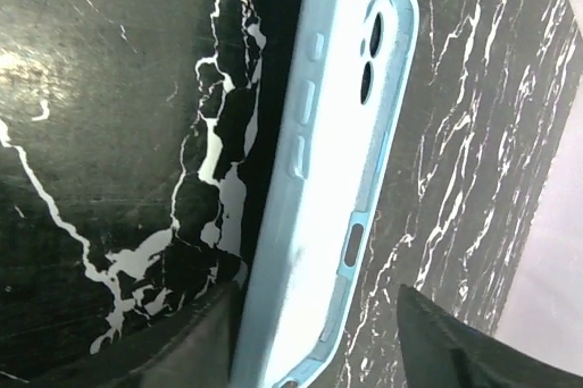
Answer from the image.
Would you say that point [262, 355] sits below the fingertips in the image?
yes
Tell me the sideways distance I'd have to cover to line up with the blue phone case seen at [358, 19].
right by 1.3 cm
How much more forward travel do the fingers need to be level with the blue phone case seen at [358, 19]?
5.8 cm
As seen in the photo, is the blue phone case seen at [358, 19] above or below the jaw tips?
above
